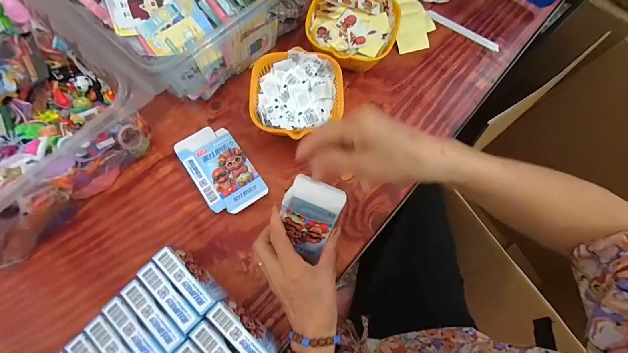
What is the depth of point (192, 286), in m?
0.34
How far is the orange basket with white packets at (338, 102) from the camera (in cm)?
43.1
